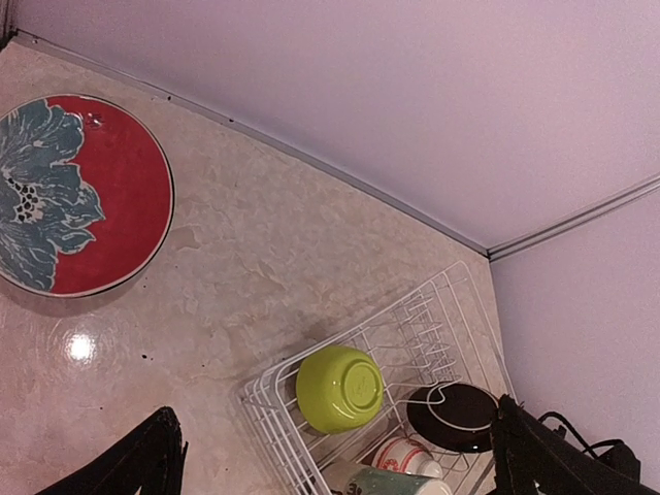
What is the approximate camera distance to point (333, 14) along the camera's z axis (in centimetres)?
37.5

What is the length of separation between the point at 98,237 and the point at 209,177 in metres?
0.187

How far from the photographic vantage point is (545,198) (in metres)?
0.736

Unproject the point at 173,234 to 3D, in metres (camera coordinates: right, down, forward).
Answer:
(-0.178, -0.016, 0.387)

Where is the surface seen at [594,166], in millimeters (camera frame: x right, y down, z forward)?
(558, -173, 619)

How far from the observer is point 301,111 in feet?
1.723

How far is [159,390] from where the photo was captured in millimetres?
316

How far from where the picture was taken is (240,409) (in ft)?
1.196

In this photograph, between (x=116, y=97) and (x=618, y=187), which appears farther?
(x=618, y=187)

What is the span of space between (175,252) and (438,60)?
1.354ft

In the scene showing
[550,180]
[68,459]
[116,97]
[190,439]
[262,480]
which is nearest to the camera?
[68,459]

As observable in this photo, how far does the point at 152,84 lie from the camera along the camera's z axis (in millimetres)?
449

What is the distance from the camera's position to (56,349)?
0.262m

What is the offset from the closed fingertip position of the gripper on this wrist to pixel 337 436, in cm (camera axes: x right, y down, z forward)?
(0.7, 19.3, 33.5)

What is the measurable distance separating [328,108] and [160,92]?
0.827ft

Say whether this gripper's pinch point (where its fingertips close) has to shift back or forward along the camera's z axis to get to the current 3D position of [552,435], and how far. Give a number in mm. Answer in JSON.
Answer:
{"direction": "back", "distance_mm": 26}

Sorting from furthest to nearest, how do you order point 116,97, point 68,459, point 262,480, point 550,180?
point 550,180 → point 116,97 → point 262,480 → point 68,459

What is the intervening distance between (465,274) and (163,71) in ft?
2.378

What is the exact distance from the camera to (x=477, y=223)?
2.748ft

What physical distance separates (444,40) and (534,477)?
475 millimetres

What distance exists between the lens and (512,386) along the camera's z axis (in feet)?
2.710

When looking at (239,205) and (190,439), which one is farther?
(239,205)

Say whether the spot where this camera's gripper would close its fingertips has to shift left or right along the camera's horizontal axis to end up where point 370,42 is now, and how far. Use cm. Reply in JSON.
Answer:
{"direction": "right", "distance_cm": 4.9}

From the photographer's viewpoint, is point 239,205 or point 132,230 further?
point 239,205

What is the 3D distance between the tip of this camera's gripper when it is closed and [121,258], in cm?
27.5

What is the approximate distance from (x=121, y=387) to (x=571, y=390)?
909 millimetres

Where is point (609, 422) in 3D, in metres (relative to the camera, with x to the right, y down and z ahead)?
(0.638, 0.398, 0.595)
